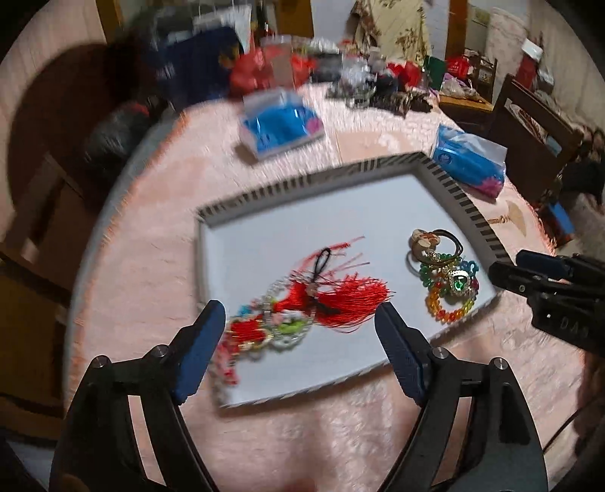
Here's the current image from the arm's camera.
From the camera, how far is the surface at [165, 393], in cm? Roughly 5.3 centimeters.
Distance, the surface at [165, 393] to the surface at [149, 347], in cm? Roughly 21.8 centimeters in a straight line.
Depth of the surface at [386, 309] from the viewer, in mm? Roughly 104 millimeters.
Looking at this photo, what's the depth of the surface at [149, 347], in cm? Its depth is about 21.2 centimeters.
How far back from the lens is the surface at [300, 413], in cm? Maybe 17.1 centimeters.
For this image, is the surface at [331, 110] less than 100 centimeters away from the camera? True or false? true
